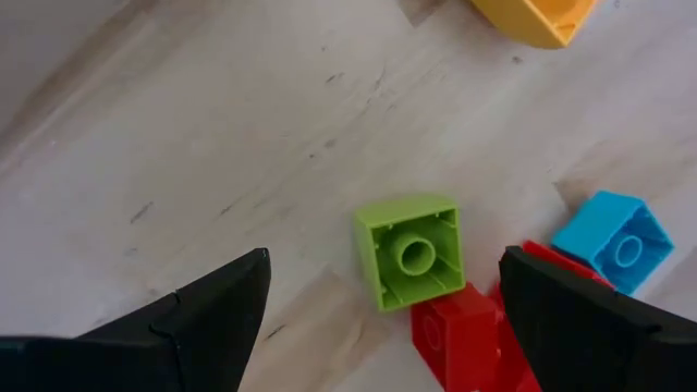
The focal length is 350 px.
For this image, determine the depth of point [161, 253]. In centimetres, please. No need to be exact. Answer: Maybe 12 centimetres.
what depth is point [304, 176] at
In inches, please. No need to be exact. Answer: 5 inches.
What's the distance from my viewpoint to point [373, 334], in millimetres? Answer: Depth: 145 millimetres.
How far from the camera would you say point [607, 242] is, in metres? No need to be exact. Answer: That's 0.13 metres.
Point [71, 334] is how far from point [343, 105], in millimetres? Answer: Approximately 120 millimetres.
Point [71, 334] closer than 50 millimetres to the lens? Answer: no
